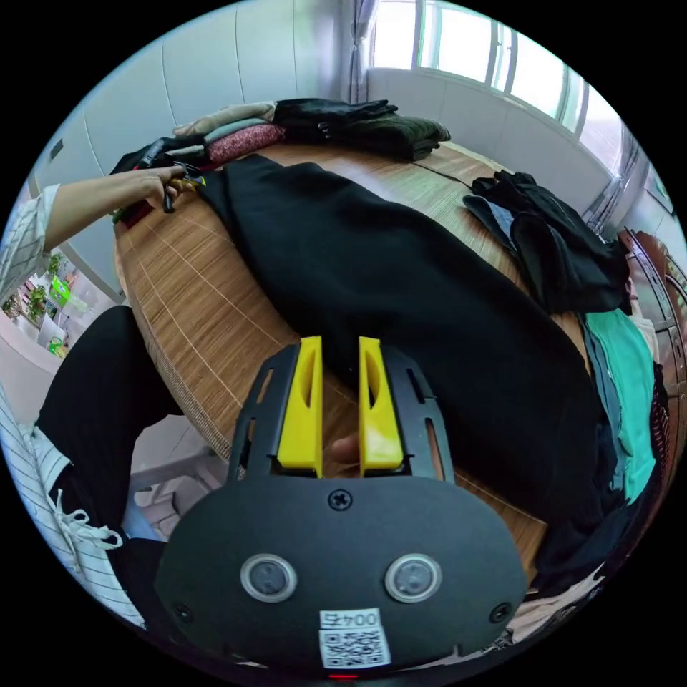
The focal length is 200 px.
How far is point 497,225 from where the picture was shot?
13.72 inches

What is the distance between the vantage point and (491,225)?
361 millimetres

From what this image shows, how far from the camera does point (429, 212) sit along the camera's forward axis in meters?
0.375

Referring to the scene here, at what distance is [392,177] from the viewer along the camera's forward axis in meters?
0.448

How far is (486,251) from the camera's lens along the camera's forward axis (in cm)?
33.8
